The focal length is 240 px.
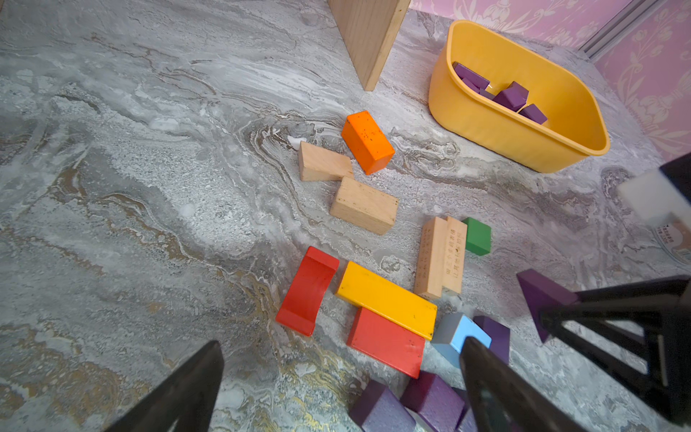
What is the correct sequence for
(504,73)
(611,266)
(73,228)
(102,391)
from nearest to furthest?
(102,391) < (73,228) < (611,266) < (504,73)

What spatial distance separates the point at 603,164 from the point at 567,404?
39.3cm

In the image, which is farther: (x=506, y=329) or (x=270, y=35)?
(x=270, y=35)

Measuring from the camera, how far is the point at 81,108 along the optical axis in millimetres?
224

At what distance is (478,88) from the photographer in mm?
386

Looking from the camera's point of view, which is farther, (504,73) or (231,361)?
(504,73)

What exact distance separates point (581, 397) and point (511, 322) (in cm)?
8.9

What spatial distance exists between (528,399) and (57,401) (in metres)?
0.248

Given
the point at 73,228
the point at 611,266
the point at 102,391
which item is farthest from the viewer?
the point at 611,266

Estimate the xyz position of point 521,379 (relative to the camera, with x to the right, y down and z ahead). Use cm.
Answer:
(5.2, 4.6, 7.1)

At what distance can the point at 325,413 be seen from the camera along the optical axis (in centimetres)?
18.1

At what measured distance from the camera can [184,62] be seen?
27.6 centimetres

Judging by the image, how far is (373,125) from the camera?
0.272 m

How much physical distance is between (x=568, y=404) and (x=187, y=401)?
330 millimetres

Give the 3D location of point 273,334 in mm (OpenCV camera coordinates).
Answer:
(-55, 91, 192)

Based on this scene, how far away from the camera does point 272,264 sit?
21.3 cm

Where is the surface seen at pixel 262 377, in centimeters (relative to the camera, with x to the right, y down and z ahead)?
(-6.0, 11.5, 18.0)

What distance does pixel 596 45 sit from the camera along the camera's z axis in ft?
2.019

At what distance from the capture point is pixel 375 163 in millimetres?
258

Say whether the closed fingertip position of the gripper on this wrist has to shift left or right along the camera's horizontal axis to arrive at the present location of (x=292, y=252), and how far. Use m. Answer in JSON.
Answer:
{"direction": "left", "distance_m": 0.046}

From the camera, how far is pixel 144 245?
194 mm

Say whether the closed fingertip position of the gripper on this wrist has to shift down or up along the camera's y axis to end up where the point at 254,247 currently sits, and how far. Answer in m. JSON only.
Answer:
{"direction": "up", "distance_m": 0.021}

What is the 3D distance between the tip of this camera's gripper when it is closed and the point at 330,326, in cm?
11.8

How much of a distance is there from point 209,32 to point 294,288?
318 millimetres

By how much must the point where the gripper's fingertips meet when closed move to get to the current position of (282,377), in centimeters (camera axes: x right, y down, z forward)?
(-4.5, 6.7, 8.8)

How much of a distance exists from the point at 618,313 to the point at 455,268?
4.28 inches
